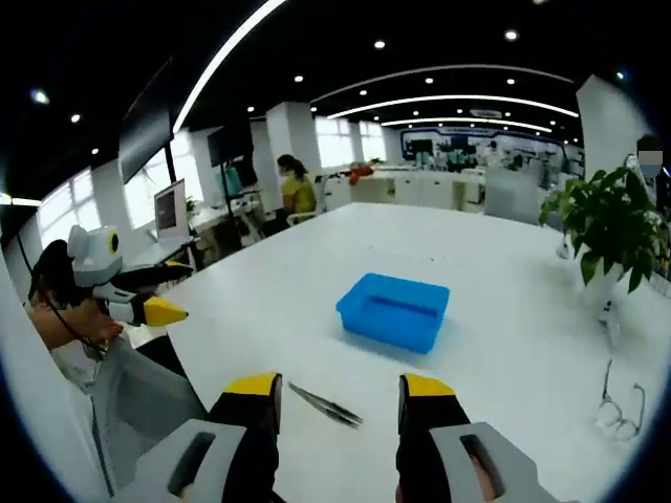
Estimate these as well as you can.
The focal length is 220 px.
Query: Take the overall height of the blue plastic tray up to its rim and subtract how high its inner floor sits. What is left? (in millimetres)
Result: 49 mm
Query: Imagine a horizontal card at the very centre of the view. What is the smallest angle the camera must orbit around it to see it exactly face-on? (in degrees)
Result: 67 deg
